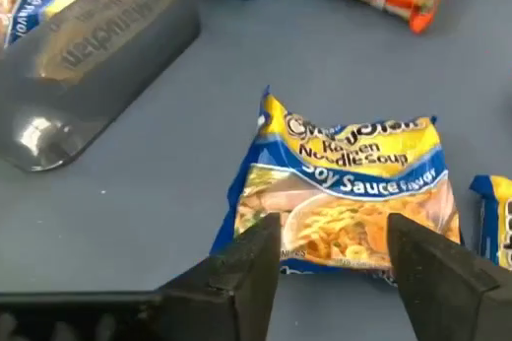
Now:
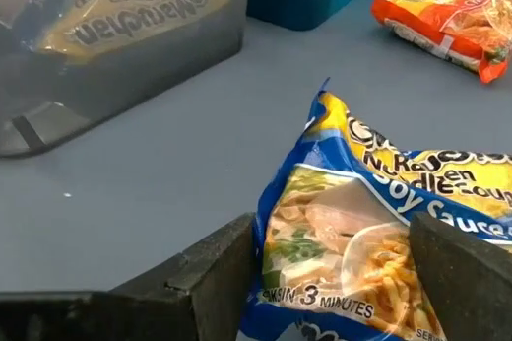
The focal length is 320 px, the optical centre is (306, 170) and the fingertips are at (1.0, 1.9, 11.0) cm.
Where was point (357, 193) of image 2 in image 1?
[293, 181]
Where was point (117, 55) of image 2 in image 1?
[101, 68]
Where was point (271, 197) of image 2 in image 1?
[237, 189]
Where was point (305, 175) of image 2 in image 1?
[259, 173]
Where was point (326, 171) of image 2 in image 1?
[272, 168]
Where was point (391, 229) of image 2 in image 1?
[318, 200]
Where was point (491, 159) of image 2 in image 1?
[392, 130]
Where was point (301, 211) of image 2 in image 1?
[258, 199]
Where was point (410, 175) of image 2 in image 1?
[334, 155]
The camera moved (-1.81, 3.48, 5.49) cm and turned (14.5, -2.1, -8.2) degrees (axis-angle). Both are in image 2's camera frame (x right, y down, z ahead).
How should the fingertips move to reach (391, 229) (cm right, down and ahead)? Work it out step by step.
Match in image 1: (318, 200)
Lens distortion: small
With the camera's turn undone = (318, 200) rotated by (-14.5, 2.1, 8.2) degrees = (320, 288)
Disparity in x = 320 − 391 = -71 px
Pixels from centre = 320 − 306 = 14 px
Depth = (focal length × move right − pixels from centre × move ahead) / disparity = (320 × (-1.81) − 14 × 5.49) / (-71) = (-579.2 − 76.86) / (-71) = -656.06 / (-71) = 9.2 cm
Right of the camera = (x − centre x) × depth / focal length = (391 − 306) × 9.2 / 320 = 2.4 cm
Down from the camera = (y − centre y) × depth / focal length = (229 − 170) × 9.2 / 320 = 1.7 cm
From the fingertips = (right, down, depth) − fingertips = (2.4, 1.7, 9.2) − (1.0, 1.9, 11.0) = (1.4, -0.2, -1.8) cm
Between the fingers? yes
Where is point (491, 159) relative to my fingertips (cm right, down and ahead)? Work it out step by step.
Match in image 1: (392, 130)
Lens distortion: small
With the camera's turn undone = (392, 130) rotated by (-14.5, 2.1, 8.2) degrees = (404, 225)
Disparity in x = 404 − 491 = -87 px
Pixels from centre = 404 − 306 = 98 px
Depth = (focal length × move right − pixels from centre × move ahead) / disparity = (320 × (-1.81) − 98 × 5.49) / (-87) = (-579.2 − 538.02) / (-87) = -1117.22 / (-87) = 12.8 cm
Right of the camera ≈ 7.5 cm
Down from the camera ≈ -0.5 cm
From the fingertips = (right, down, depth) − fingertips = (7.5, -0.5, 12.8) − (1.0, 1.9, 11.0) = (6.5, -2.4, 1.8) cm
Between the fingers? no
